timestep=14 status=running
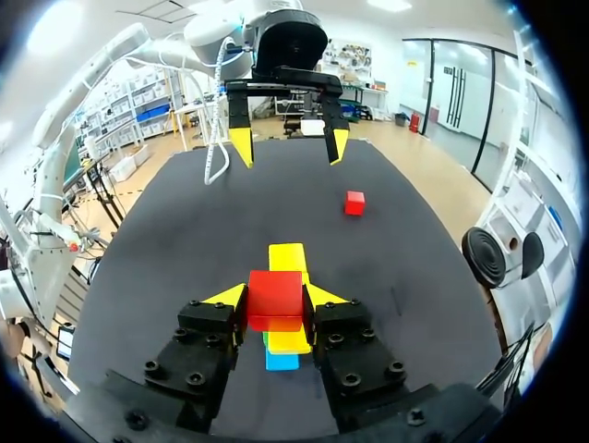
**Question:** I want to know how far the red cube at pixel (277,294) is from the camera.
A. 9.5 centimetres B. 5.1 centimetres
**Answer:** A.

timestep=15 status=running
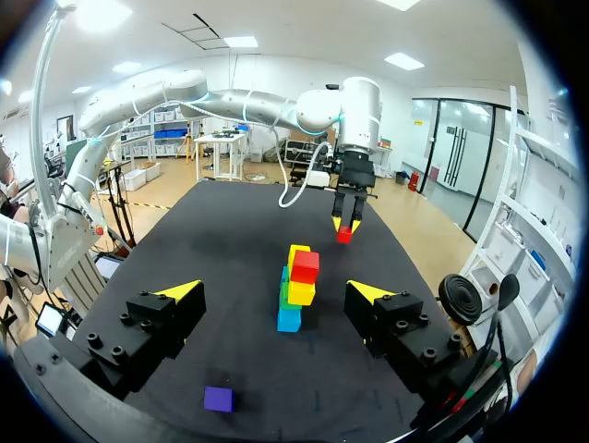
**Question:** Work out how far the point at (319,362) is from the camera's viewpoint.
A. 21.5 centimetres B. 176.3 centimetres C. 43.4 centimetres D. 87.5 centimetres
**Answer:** A.

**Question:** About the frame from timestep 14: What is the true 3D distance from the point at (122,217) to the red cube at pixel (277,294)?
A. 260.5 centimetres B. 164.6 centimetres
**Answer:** B.

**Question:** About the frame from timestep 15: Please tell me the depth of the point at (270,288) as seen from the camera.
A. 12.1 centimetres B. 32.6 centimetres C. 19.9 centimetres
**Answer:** B.

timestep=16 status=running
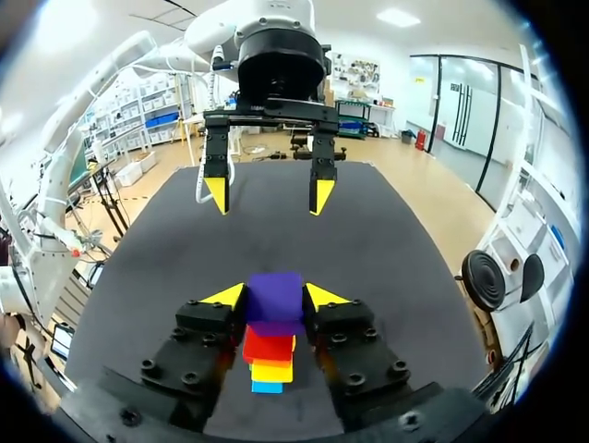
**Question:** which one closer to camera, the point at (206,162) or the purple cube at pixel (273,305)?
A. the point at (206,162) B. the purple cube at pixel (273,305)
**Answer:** B.

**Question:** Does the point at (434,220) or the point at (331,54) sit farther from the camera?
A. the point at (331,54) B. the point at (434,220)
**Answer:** A.

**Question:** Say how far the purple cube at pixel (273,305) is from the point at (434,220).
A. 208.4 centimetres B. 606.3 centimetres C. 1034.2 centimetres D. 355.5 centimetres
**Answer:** A.

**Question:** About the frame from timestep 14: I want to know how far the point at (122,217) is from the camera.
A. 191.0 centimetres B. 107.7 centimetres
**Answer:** B.

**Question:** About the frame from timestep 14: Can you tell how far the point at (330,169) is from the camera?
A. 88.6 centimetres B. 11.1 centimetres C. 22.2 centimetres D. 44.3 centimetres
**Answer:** D.

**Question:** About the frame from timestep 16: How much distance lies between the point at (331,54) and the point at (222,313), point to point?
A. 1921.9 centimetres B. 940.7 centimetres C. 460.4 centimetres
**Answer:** C.

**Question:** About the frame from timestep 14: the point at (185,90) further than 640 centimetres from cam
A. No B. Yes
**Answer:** A.

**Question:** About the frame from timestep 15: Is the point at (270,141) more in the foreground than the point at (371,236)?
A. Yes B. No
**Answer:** B.

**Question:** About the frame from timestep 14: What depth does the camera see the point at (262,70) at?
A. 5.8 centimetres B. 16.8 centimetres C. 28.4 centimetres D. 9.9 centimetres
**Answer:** B.

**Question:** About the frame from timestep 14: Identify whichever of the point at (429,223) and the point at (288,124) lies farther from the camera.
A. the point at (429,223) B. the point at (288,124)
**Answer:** B.

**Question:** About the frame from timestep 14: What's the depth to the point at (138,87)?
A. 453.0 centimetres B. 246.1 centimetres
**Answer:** B.

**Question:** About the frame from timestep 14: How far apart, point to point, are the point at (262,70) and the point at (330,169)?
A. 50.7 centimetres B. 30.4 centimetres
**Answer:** B.

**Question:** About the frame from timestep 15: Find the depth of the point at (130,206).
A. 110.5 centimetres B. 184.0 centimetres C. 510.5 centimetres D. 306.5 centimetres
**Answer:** B.

